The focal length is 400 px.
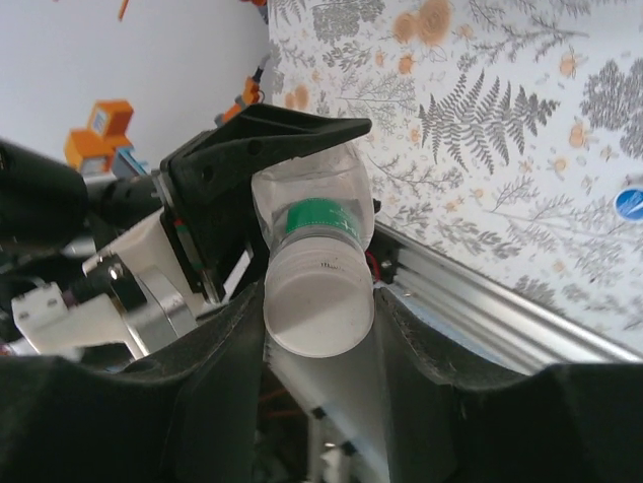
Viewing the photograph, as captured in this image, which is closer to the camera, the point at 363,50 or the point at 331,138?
the point at 331,138

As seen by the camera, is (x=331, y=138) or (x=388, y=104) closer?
(x=331, y=138)

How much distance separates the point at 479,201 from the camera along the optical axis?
428 mm

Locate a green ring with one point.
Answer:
(319, 220)

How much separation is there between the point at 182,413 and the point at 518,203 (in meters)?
0.40

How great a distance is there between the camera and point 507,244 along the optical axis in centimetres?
41.2

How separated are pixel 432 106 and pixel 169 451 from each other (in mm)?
450

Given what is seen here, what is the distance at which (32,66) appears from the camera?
0.58 meters

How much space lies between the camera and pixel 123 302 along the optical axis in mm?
153

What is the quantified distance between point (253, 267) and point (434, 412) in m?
0.18

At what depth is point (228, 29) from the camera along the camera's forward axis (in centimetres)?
71.5

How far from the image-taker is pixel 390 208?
1.796 ft

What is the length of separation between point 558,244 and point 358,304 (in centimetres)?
31.0

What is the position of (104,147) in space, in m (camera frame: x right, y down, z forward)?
(-0.364, -0.158, 0.668)

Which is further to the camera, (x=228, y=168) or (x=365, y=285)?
(x=228, y=168)

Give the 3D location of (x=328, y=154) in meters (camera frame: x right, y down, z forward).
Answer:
(0.004, -0.048, 0.223)

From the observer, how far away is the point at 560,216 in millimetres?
360

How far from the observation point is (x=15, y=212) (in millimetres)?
191
